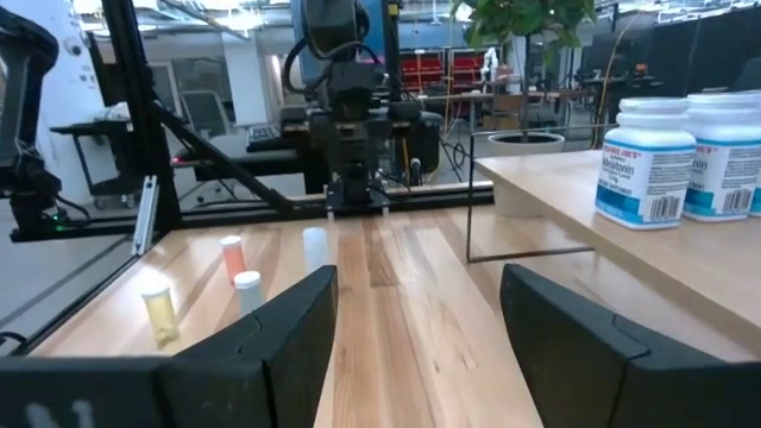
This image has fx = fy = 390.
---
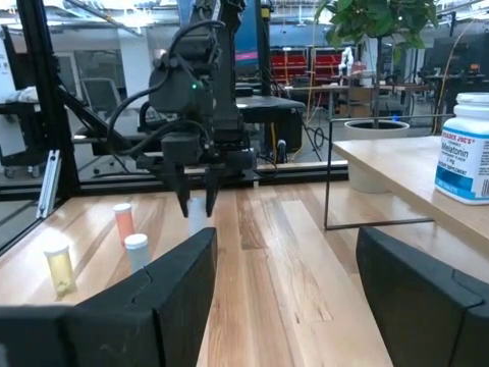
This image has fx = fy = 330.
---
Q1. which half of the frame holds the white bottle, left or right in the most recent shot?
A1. right

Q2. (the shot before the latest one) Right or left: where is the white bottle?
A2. right

